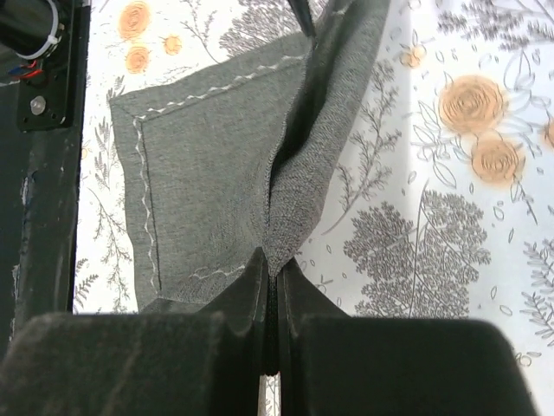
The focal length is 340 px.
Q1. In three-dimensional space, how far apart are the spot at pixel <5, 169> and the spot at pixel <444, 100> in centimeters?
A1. 42.7 cm

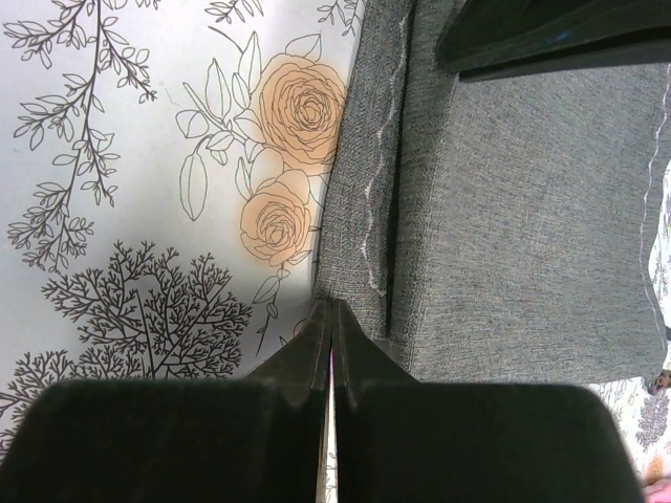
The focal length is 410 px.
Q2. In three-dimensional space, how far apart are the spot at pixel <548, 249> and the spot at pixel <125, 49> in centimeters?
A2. 21.2 cm

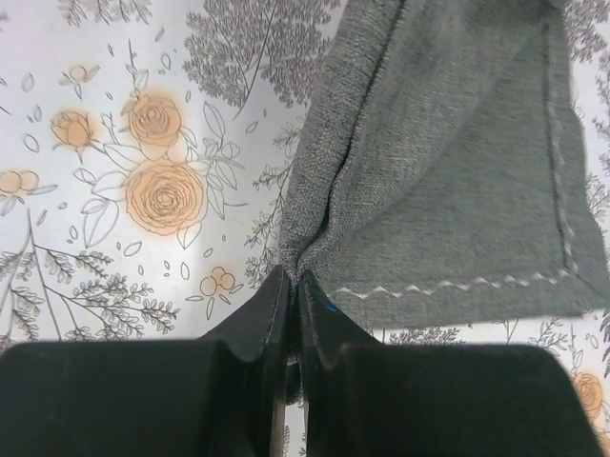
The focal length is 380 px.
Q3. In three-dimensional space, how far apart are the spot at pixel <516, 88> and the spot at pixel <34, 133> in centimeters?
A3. 28.0 cm

